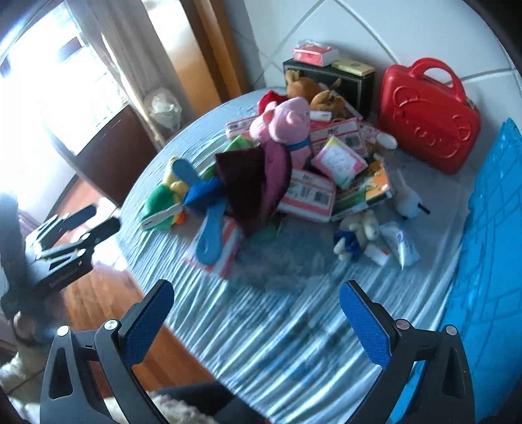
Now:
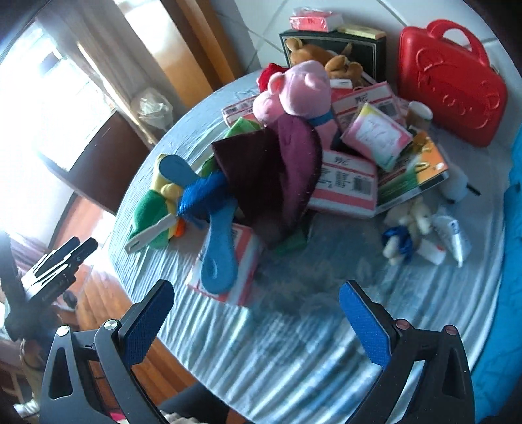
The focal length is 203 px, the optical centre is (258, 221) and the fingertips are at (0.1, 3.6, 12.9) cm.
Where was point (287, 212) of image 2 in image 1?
[262, 212]
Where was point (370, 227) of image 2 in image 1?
[327, 230]
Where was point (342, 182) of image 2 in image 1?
[306, 194]
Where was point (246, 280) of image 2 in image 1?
[228, 258]
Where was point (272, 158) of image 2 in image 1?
[259, 171]
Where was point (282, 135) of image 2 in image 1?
[267, 154]
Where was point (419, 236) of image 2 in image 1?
[366, 241]
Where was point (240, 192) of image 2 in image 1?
[232, 194]
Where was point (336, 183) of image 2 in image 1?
[301, 194]
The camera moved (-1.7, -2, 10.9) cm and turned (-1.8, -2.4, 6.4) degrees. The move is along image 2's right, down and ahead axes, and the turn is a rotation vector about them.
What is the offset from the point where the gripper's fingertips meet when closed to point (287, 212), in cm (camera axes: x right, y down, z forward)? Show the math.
In image 1: (262, 212)
Lens distortion: small
Without the rotation = (262, 212) rotated by (1.8, 2.4, -6.4) degrees = (269, 205)
Disparity in x = 269 - 287 = -18 px
Pixels from centre = 269 - 258 = 11 px
Depth = (focal length * move right - pixels from centre * move ahead) / disparity = (203 * (-1.7) - 11 * 10.9) / (-18) = (-345.1 - 119.9) / (-18) = -465 / (-18) = 25.8 cm
Right of the camera = (x - centre x) * depth / focal length = (287 - 258) * 25.8 / 203 = 3.7 cm
Down from the camera = (y - centre y) * depth / focal length = (212 - 221) * 25.8 / 203 = -1.1 cm
Offset = (right, down, depth) - fingertips = (3.7, -1.1, 25.8) - (0.1, 3.6, 12.9) = (3.6, -4.7, 12.9) cm
Between the fingers? no
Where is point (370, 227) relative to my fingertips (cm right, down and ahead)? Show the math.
In image 1: (327, 230)
Lens distortion: too large to triangulate
Estimated depth: about 29.0 cm
Right of the camera: about 18.1 cm
Down from the camera: about 1.0 cm
Offset = (right, down, depth) - fingertips = (18.1, 1.0, 29.0) - (0.1, 3.6, 12.9) = (18.0, -2.6, 16.1) cm
Between the fingers? no
